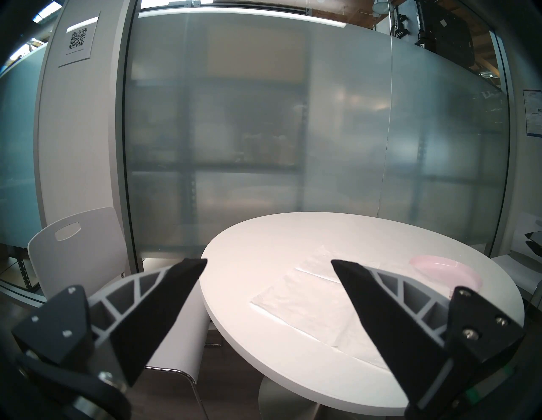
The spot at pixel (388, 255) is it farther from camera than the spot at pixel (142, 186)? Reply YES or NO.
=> NO.
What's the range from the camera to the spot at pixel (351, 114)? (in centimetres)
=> Close to 101.8 cm.
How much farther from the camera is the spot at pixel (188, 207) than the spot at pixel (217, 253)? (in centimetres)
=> 49.3 cm more distance.
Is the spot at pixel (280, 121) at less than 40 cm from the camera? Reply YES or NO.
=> NO.
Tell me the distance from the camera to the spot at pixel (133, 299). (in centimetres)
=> I'd say 6.8 cm.
